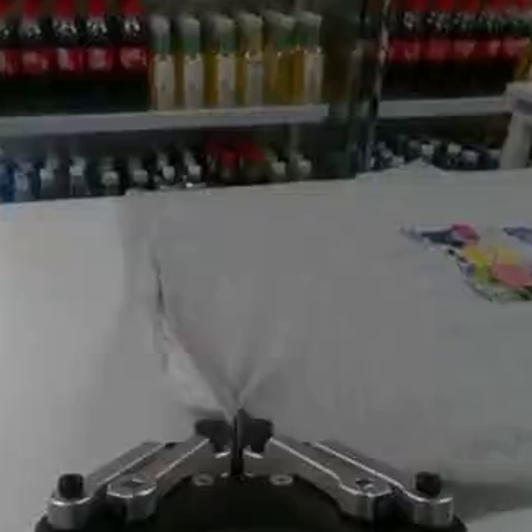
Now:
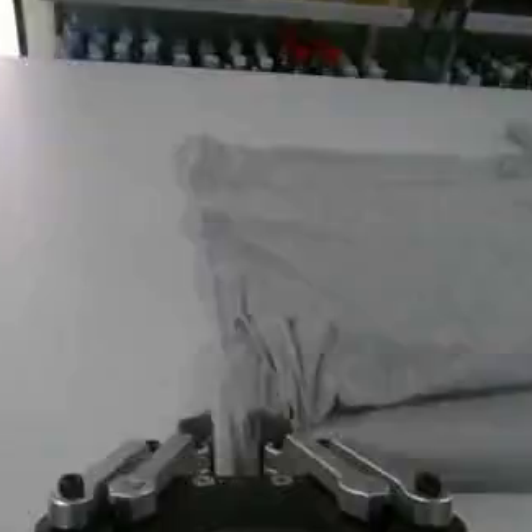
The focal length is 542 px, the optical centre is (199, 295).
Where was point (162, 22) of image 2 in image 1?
[88, 144]
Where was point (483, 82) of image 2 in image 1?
[406, 162]
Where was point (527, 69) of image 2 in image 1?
[444, 145]
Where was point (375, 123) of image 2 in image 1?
[312, 232]
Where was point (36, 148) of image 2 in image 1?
out of view
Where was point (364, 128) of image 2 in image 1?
[301, 239]
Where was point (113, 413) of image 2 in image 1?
out of view
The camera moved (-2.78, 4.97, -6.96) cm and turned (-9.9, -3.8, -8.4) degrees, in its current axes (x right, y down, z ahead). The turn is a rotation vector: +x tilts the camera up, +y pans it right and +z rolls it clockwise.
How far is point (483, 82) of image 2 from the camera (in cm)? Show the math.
Match in image 1: (406, 162)
Lens distortion: small
Corrected for the turn = (406, 162) rotated by (9.9, 3.8, 8.4) degrees = (488, 90)
Disparity in y = 90 − 82 = 8 px, too small to triangulate
Depth by eye ≈ 141.2 cm
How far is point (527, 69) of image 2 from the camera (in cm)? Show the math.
Match in image 1: (444, 145)
Lens distortion: small
Corrected for the turn = (444, 145) rotated by (9.9, 3.8, 8.4) degrees = (534, 76)
Disparity in x = 534 − 527 = 7 px, too small to triangulate
Depth by eye ≈ 141.6 cm
